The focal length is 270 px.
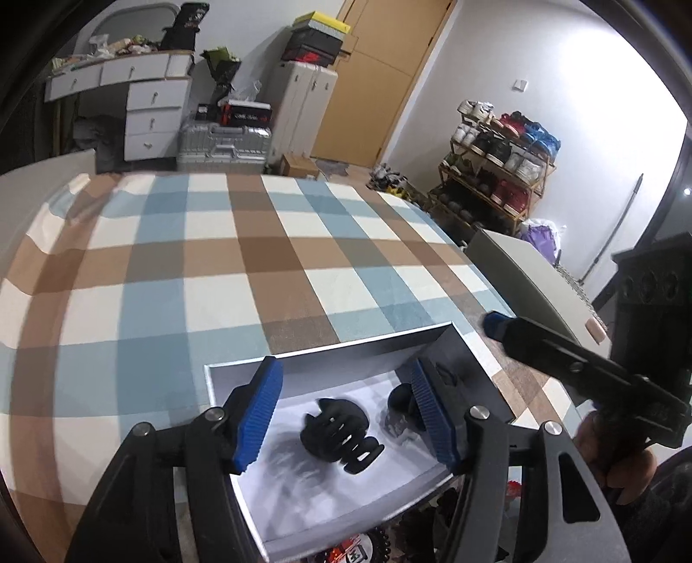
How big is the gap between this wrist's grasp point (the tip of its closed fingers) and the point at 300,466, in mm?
82

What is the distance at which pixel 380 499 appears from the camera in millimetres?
139

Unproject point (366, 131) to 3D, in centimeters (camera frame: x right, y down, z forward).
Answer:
(17.8, -144.6, 202.8)

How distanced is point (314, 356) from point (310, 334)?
0.275 ft

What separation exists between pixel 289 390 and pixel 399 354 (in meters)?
0.088

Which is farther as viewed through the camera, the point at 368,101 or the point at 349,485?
the point at 368,101

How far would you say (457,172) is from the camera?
1.430m

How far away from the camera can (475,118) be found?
1.226 metres

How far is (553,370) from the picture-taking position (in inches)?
3.41

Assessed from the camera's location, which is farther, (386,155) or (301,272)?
(386,155)

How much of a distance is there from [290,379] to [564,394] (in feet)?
1.373

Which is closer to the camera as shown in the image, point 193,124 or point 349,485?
point 349,485

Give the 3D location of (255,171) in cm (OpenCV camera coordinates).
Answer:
(-47.1, -64.0, 121.0)

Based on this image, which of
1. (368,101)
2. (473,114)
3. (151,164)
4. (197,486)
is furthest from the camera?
(368,101)

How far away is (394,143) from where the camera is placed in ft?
7.178

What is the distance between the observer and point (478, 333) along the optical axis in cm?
31.8

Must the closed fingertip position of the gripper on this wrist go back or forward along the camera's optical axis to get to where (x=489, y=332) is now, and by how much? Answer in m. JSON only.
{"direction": "forward", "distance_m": 0.022}

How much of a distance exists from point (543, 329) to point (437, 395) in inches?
2.34

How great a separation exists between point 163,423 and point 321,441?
105 millimetres

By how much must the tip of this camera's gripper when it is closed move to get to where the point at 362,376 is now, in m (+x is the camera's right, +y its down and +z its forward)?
(0.013, 0.029, 0.074)

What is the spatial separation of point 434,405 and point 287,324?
167mm

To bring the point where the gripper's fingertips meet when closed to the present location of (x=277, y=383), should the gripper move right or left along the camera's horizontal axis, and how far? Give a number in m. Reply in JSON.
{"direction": "left", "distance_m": 0.029}

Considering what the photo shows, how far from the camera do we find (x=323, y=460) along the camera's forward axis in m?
0.151

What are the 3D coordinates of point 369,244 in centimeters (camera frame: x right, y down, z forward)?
(3.2, -7.4, 37.6)

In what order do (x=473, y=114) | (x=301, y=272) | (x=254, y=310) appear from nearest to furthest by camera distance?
(x=254, y=310)
(x=301, y=272)
(x=473, y=114)

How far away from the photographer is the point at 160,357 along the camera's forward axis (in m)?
0.159

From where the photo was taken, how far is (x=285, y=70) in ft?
3.588
